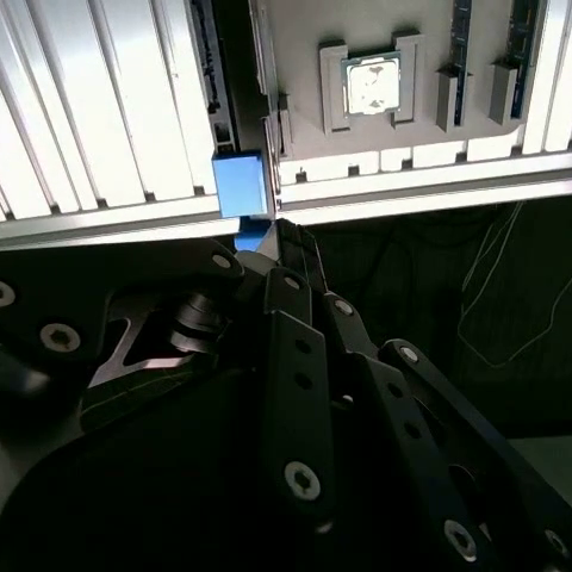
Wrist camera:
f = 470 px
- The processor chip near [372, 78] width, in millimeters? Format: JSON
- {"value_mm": 34}
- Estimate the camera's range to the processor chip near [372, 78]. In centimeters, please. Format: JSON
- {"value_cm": 30.1}
